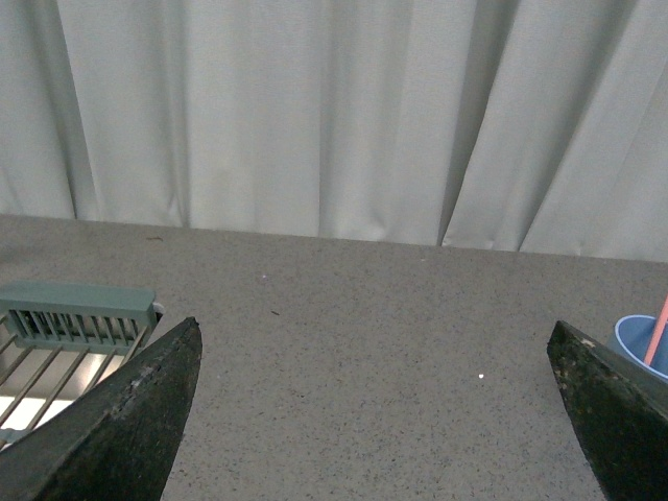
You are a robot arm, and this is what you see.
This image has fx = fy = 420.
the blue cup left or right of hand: right
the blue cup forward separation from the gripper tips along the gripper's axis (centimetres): 22.4
